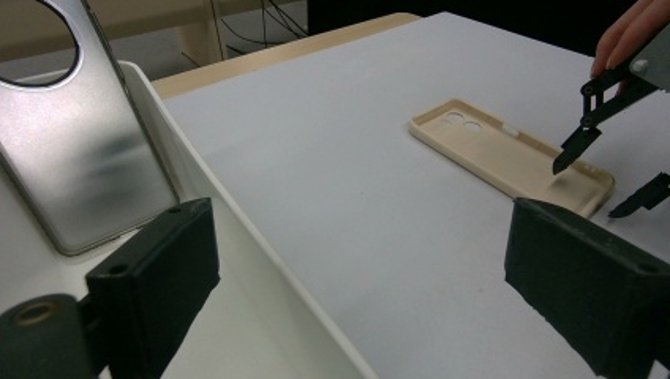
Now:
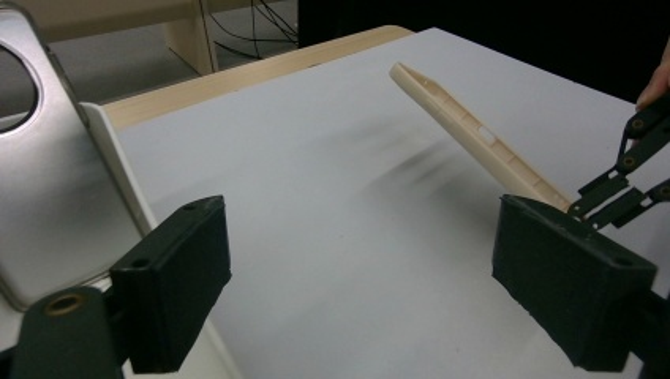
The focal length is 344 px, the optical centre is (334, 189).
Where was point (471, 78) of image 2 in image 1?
[482, 55]
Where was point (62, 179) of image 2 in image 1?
[99, 134]
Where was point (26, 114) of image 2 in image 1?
[67, 70]
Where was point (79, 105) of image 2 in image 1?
[116, 62]
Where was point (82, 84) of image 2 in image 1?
hidden
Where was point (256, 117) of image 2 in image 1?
[273, 94]
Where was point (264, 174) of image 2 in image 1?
[283, 142]
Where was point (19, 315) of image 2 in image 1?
[64, 258]
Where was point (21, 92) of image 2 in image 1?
hidden
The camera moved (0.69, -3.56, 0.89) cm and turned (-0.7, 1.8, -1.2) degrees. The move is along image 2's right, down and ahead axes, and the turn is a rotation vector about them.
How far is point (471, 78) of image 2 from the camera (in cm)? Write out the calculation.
Match in image 1: (482, 55)
Lens distortion: small
With the camera's turn undone = (482, 55) rotated by (0.7, -1.8, 1.2) degrees = (473, 55)
Shift in y = 55 − 78 = -23 px
Pixels from centre = 55 − 189 = -134 px
Depth = (focal length × move down − pixels from centre × move ahead) ÷ shift = (344 × (-3.56) − (-134) × 0.89) ÷ (-23) = (-1224.64 − (-119.26)) ÷ (-23) = -1105.38 ÷ (-23) = 48.1 cm
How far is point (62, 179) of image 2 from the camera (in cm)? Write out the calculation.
Match in image 1: (99, 134)
Lens distortion: small
With the camera's turn undone = (99, 134) rotated by (0.7, -1.8, 1.2) degrees = (84, 123)
Shift in y = 123 − 179 = -56 px
Pixels from centre = 123 − 189 = -66 px
Depth = (focal length × move down − pixels from centre × move ahead) ÷ shift = (344 × (-3.56) − (-66) × 0.89) ÷ (-56) = (-1224.64 − (-58.74)) ÷ (-56) = -1165.9 ÷ (-56) = 20.8 cm
